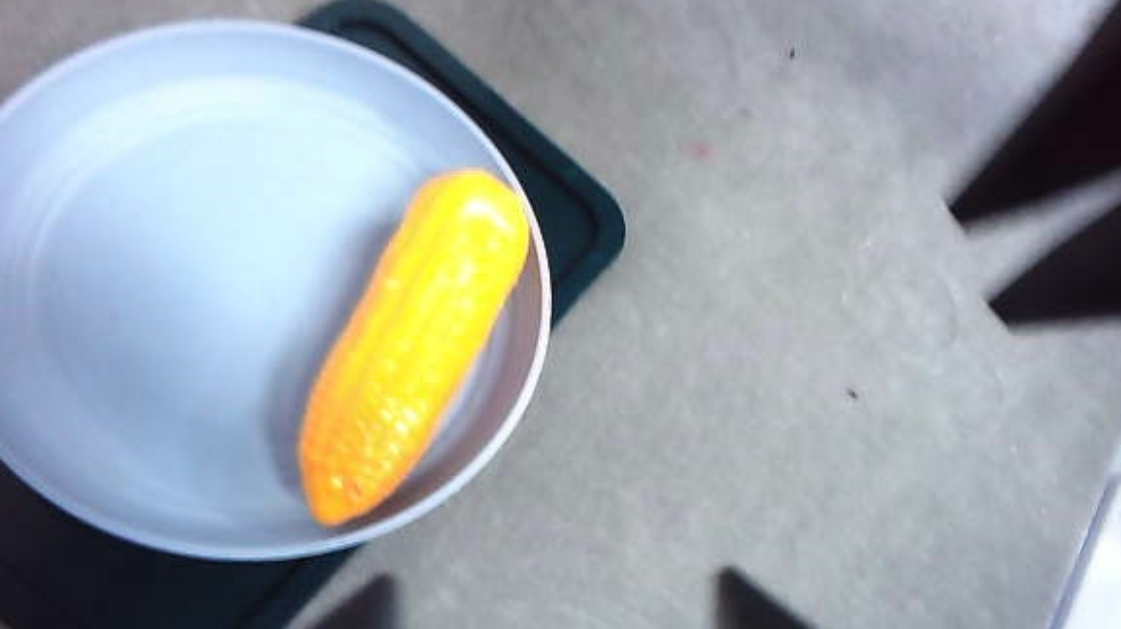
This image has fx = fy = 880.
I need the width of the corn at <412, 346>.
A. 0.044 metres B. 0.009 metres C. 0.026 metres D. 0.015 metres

A

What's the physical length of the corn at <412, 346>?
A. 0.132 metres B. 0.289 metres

A

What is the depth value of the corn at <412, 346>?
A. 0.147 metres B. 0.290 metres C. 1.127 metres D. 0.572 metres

B

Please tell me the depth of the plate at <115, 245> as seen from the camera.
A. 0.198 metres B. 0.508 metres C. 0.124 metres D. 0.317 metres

D

